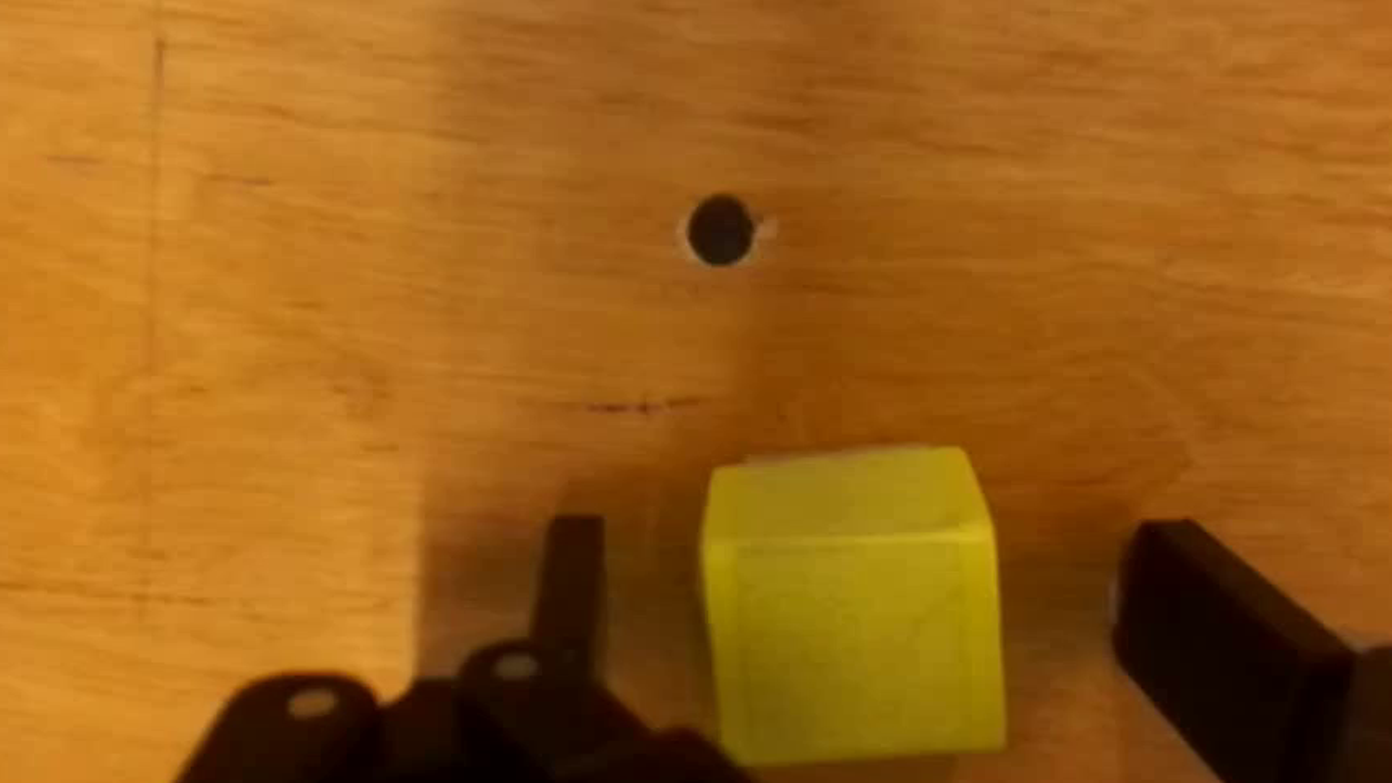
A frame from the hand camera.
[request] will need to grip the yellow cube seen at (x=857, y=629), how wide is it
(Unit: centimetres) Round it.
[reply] 4 centimetres
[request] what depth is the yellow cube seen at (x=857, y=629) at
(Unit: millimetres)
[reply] 149 millimetres
